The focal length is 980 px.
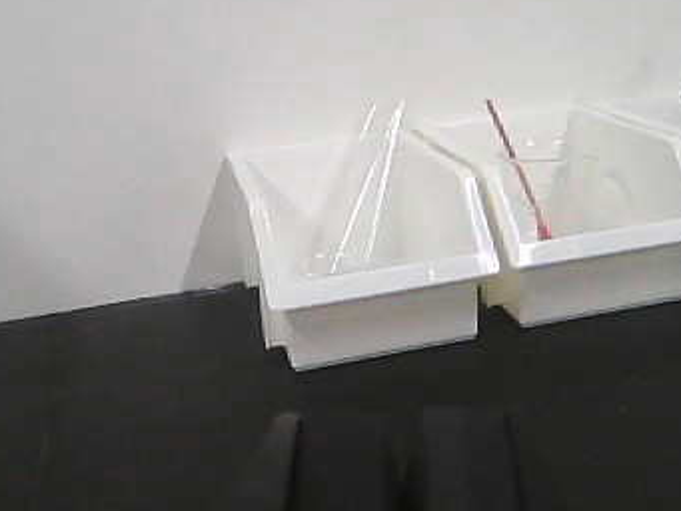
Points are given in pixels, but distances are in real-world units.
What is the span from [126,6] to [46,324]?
0.257 meters

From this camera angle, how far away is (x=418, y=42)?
0.824 metres

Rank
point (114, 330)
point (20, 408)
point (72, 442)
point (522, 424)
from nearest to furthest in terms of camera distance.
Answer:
point (522, 424) → point (72, 442) → point (20, 408) → point (114, 330)

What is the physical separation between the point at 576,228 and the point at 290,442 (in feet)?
2.464

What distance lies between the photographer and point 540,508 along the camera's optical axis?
9.3 centimetres

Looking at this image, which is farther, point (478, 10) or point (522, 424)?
point (478, 10)

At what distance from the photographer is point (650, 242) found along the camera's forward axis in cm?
66.1

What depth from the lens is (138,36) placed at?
2.553 ft

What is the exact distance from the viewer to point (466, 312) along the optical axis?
26.23 inches

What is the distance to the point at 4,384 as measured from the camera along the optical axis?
2.272ft

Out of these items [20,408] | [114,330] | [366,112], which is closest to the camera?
[20,408]

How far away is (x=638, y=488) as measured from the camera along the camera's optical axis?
483 mm

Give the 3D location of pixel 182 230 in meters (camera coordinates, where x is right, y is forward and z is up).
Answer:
(-0.130, 0.828, 0.021)

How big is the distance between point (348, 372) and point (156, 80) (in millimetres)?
298

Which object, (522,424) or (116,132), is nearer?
(522,424)

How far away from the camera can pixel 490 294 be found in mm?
723

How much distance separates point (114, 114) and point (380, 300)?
0.288 m

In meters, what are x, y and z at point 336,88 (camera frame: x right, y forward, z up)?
(-0.003, 0.821, 0.140)

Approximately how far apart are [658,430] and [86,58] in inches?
19.91

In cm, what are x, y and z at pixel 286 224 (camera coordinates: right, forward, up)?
(-4.4, 82.1, 2.6)

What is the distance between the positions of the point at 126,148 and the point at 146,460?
31.2cm

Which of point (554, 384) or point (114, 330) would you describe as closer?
point (554, 384)

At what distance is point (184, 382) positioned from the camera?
664 millimetres
